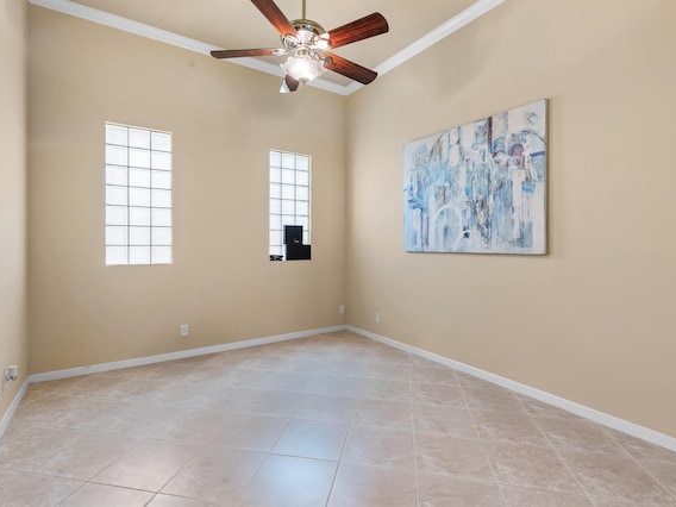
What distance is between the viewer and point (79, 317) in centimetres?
337

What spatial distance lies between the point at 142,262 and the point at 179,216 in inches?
24.9

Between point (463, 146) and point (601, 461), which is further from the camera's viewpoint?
point (463, 146)

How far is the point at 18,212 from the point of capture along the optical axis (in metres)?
2.77

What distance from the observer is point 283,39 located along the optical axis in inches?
97.2

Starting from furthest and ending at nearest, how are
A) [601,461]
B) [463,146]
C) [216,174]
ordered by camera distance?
[216,174], [463,146], [601,461]

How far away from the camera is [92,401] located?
111 inches

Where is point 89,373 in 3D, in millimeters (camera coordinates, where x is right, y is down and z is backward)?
(-2415, 1165, -3409)

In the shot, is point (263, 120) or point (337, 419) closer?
point (337, 419)

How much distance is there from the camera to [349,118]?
5091 mm

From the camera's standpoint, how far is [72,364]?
11.0 feet

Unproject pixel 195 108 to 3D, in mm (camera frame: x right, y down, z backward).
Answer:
(-1609, -1633, -3965)

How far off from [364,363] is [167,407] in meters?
1.93

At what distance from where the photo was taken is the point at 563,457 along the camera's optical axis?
2.08 meters

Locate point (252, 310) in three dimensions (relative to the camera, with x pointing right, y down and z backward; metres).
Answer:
(-1.07, 0.71, -4.41)

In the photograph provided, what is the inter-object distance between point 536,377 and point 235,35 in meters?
4.43

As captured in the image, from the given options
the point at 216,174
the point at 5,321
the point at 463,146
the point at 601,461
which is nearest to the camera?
the point at 601,461

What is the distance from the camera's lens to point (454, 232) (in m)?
3.56

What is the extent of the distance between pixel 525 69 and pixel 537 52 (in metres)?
0.13

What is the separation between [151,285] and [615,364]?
415cm

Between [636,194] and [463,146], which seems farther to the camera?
[463,146]

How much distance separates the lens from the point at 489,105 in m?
3.21

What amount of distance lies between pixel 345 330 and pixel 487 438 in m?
3.01
